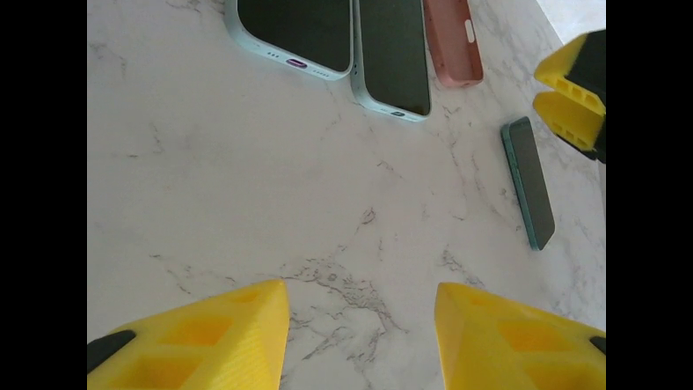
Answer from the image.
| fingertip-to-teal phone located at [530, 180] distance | 346 mm |
